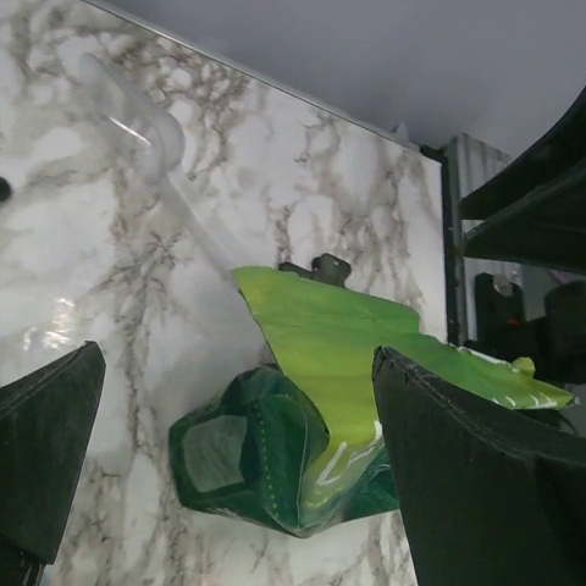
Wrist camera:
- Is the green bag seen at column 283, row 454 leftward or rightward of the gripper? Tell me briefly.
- Confirmed: right.
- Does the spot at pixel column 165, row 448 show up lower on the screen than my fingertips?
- Yes.
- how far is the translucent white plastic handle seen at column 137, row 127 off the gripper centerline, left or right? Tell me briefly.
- Probably 4.1 inches left.
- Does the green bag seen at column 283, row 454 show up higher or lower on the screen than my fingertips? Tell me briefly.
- The green bag seen at column 283, row 454 is lower in the photo.
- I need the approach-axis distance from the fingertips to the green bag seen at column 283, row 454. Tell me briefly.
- 0.8 inches.
